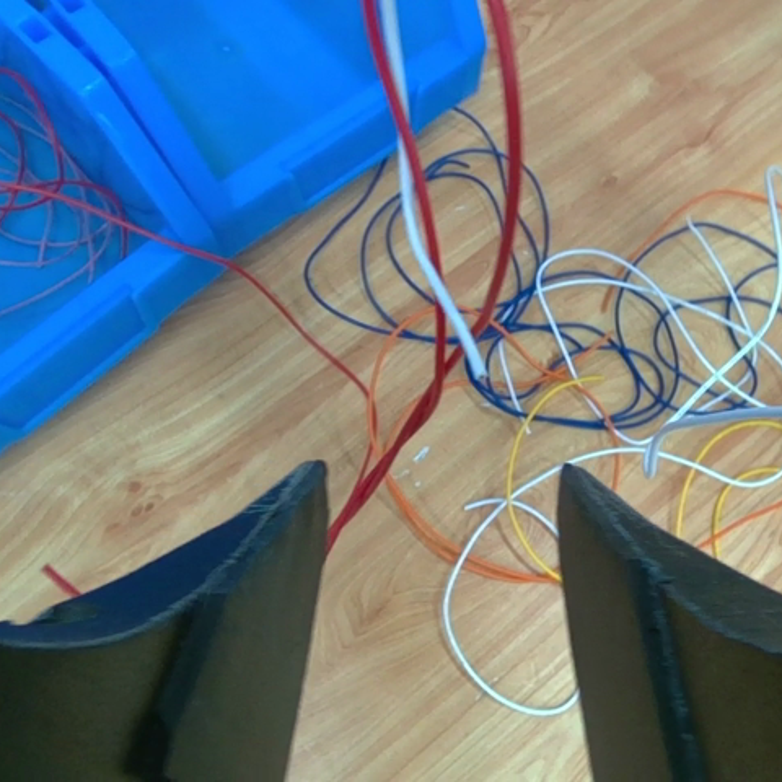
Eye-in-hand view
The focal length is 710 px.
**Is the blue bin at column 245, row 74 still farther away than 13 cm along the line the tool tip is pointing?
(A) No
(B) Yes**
(B)

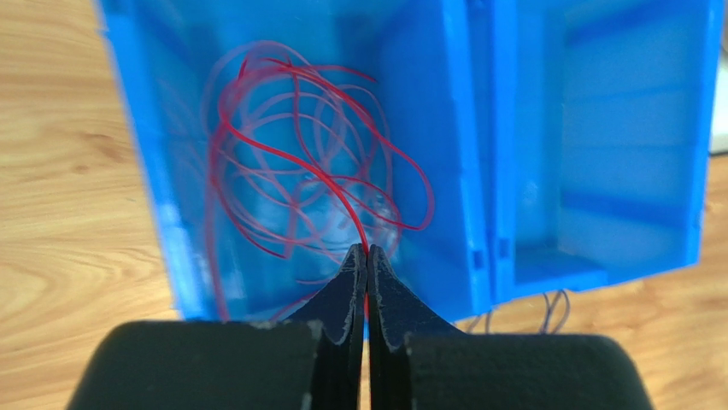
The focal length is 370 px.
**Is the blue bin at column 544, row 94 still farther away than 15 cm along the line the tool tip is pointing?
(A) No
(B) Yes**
(B)

